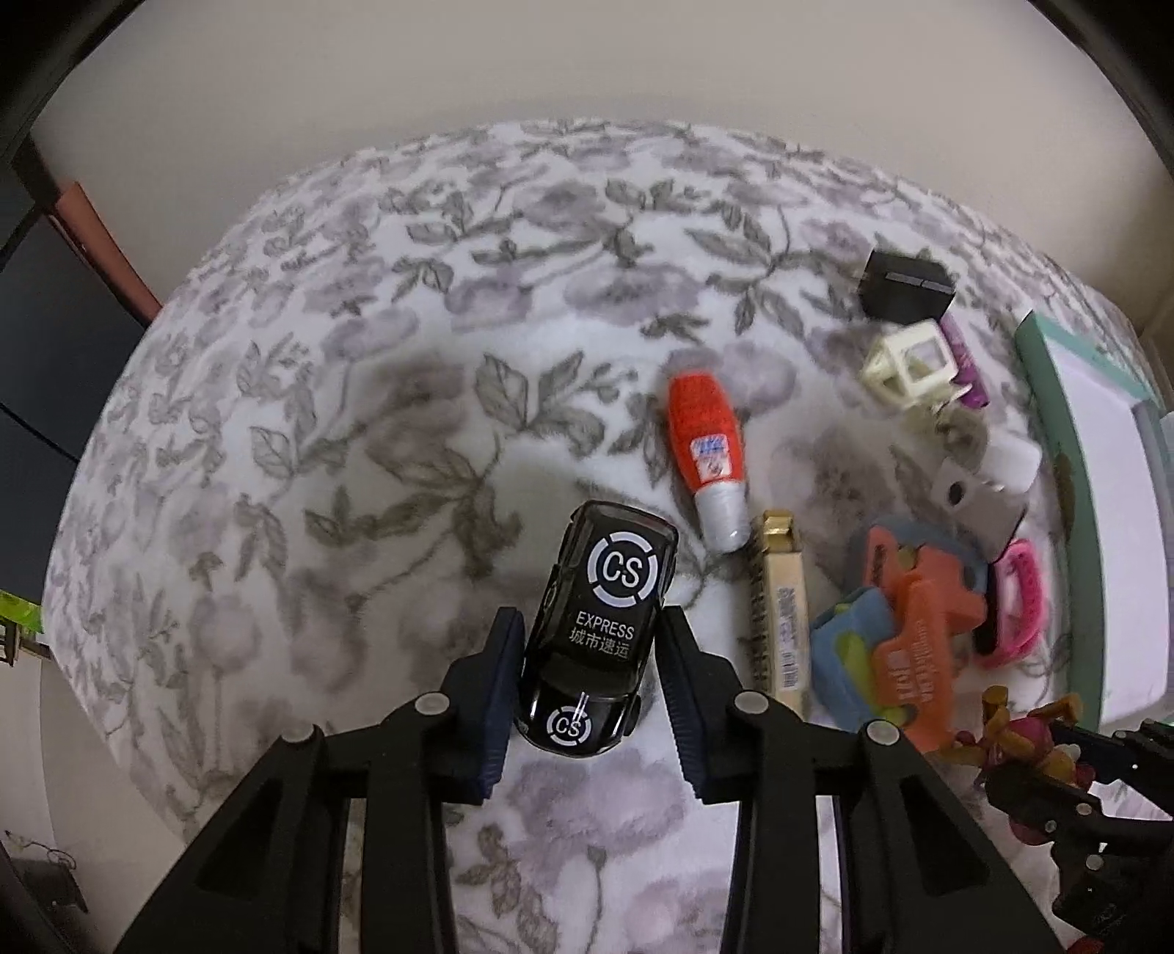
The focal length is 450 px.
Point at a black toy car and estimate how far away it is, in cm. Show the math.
Position in the image: (588, 643)
Opposite edges: (536, 615), (651, 643)
Size in the image = √((651 - 536)² + (643 - 615)²) = 118 px
Actual size ≈ 2.9 cm
Distance = focal length × actual size / size in the image = 450 × 2.9 / 118 = 11.1 cm
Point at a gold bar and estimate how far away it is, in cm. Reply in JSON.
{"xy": [776, 568], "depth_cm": 15.1}
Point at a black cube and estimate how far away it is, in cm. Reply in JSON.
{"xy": [902, 289], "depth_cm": 18.6}
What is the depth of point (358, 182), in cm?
34.8
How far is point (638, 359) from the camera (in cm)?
21.3
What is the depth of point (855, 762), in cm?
6.1
